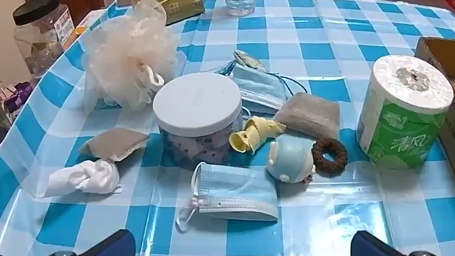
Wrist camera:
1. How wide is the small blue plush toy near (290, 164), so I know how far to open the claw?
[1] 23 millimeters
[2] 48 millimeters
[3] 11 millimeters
[2]
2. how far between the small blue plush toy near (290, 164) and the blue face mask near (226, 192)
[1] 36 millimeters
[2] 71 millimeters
[2]
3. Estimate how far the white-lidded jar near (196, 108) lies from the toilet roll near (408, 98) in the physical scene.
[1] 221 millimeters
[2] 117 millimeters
[1]
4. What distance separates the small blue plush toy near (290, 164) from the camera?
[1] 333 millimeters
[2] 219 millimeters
[1]
